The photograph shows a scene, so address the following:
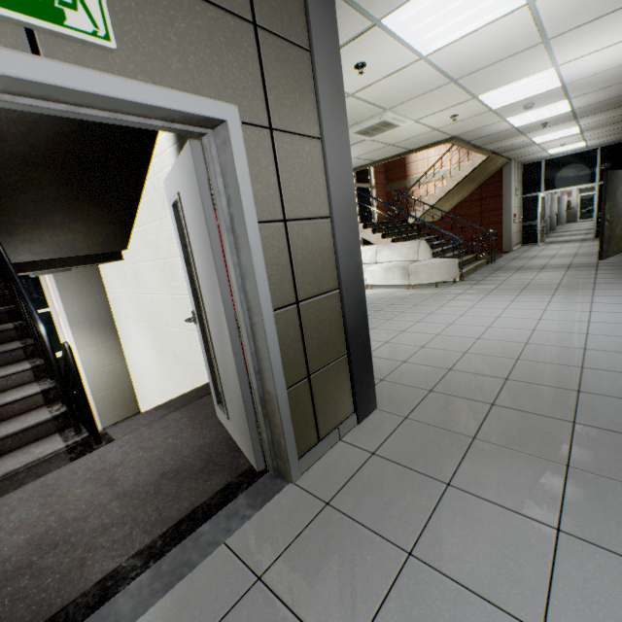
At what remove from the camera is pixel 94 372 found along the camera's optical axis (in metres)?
6.45

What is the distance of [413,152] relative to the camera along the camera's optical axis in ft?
25.1

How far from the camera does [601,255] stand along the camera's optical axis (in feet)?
24.5

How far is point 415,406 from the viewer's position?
8.59 feet

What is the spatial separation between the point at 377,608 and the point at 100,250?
5.40m

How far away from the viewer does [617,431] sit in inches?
79.6

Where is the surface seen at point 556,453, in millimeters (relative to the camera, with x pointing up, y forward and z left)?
(-875, 1912, -1509)

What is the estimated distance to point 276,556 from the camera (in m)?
1.53

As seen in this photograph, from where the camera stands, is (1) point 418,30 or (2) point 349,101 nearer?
(1) point 418,30

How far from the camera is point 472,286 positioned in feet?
22.6

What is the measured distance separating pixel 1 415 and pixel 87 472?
104 cm

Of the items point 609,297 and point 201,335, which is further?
point 609,297

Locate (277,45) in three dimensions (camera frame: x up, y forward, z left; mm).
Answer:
(1494, 1748, 188)

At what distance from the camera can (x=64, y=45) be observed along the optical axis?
107cm

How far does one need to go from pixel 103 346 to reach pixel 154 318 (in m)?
2.38

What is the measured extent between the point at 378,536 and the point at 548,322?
12.8 ft

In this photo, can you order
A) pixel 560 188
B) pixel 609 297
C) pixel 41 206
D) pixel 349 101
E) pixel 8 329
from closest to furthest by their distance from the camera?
1. pixel 8 329
2. pixel 41 206
3. pixel 349 101
4. pixel 609 297
5. pixel 560 188

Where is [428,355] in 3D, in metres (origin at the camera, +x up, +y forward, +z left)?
(-0.51, 3.61, -1.36)

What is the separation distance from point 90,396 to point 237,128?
691 centimetres

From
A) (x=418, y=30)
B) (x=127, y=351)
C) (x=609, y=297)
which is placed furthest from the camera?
(x=127, y=351)

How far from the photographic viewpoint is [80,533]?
183cm

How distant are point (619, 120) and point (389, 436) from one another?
10.5m

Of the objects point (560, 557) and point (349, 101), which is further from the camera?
point (349, 101)
